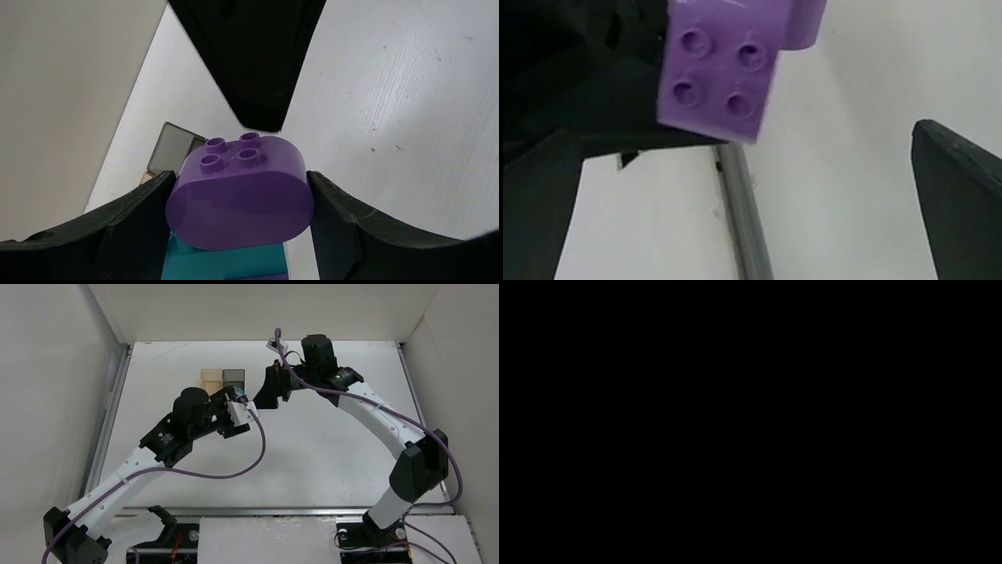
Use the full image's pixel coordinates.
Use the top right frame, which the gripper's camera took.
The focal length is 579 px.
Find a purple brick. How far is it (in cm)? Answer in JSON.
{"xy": [727, 57], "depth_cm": 16.2}
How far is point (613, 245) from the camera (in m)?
0.58
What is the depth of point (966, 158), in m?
0.11
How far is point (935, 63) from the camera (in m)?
0.41
